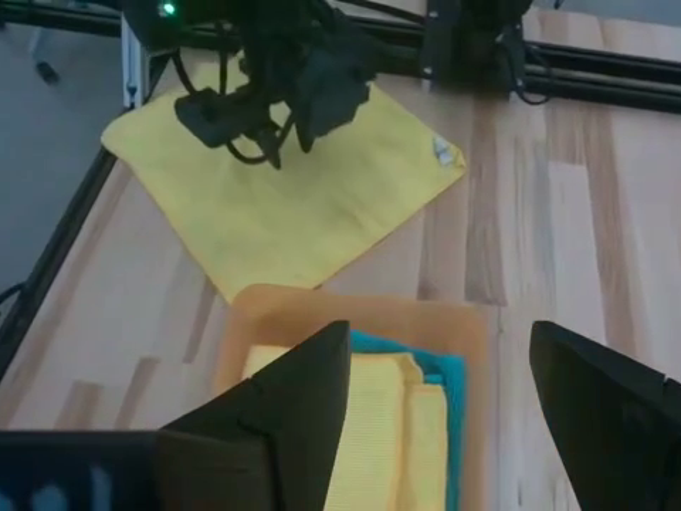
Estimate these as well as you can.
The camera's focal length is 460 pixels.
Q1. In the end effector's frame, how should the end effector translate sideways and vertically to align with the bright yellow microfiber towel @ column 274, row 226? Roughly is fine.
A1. Move 13 centimeters left and 7 centimeters down.

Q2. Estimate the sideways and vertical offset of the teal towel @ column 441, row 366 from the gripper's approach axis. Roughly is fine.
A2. Move the gripper 2 centimeters right and 15 centimeters down.

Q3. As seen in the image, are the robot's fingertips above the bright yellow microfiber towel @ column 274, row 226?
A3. No.

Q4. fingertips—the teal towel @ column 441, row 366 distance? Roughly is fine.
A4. Approximately 25 centimeters.

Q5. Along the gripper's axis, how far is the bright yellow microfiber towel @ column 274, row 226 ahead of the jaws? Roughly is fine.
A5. Around 33 centimeters to go.

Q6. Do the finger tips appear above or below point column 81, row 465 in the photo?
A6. In the photo, the finger tips are above point column 81, row 465.

